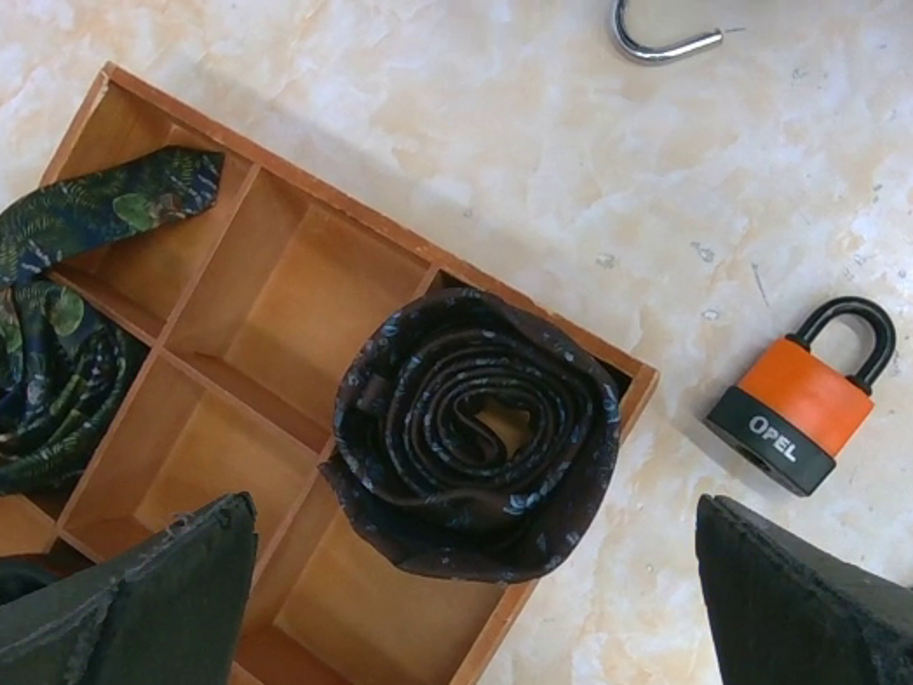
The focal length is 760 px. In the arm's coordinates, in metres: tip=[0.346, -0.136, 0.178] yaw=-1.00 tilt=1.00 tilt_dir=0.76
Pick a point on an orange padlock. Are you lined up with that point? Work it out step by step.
Orange padlock: pixel (786, 417)
Going straight down, the gripper lands at: (558, 508)
Offset right in the picture ≈ 0.075 m
Offset up in the picture ≈ 0.033 m
Picture right, in the arm's axes = (cos(yaw), sin(yaw)) = (cos(-1.00), sin(-1.00)) = (0.540, -0.841)
Picture up, in the arm's axes = (-sin(yaw), cos(yaw)) = (0.841, 0.540)
Move = offset right * picture right + offset up * picture up = 0.075 * (0.540, -0.841) + 0.033 * (0.841, 0.540) = (0.068, -0.045) m
New position = tip + move = (0.346, -0.136) + (0.068, -0.045) = (0.414, -0.181) m
Length of the move = sqrt(0.068^2 + (-0.045)^2) = 0.082 m
Lined up (within 0.02 m)? 0.082 >= 0.02, so no
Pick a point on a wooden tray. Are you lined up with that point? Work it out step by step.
Wooden tray: pixel (253, 291)
Going straight down, the gripper lands at: (558, 508)
Offset right in the picture ≈ -0.141 m
Offset up in the picture ≈ 0.093 m
Picture right, in the arm's axes = (cos(yaw), sin(yaw)) = (cos(-1.00), sin(-1.00)) = (0.540, -0.841)
Picture up, in the arm's axes = (-sin(yaw), cos(yaw)) = (0.841, 0.540)
Move = offset right * picture right + offset up * picture up = -0.141 * (0.540, -0.841) + 0.093 * (0.841, 0.540) = (0.002, 0.169) m
New position = tip + move = (0.346, -0.136) + (0.002, 0.169) = (0.348, 0.033) m
Length of the move = sqrt(0.002^2 + 0.169^2) = 0.169 m
Lined up (within 0.02 m)? 0.169 >= 0.02, so no
